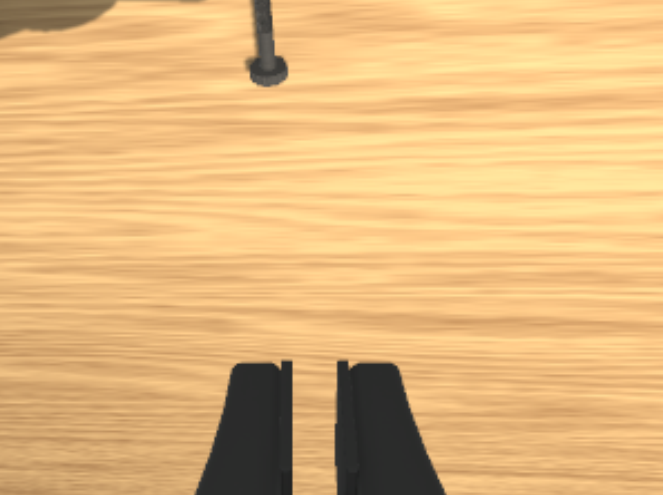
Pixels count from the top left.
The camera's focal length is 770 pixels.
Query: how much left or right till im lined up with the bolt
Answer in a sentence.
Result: Compared with the fingertips, the bolt sits off to the side by 0.5 inches left.
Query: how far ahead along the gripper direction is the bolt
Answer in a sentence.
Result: Along the tool axis, the bolt sits beyond the tool tip by 8.1 inches.
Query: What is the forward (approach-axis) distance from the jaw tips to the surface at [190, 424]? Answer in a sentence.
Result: The forward offset of the surface at [190, 424] from the gripper's fingertips along the approach axis is 12.5 inches.
